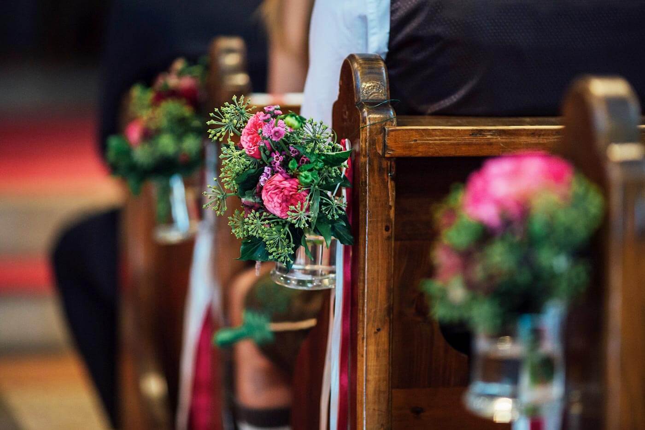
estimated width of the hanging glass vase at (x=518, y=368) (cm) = 10
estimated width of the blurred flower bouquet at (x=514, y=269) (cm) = 15
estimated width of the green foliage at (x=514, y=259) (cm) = 19
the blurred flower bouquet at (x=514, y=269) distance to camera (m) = 1.16
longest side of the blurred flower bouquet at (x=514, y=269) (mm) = 256
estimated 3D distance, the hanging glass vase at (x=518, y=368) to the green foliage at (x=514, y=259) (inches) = 5
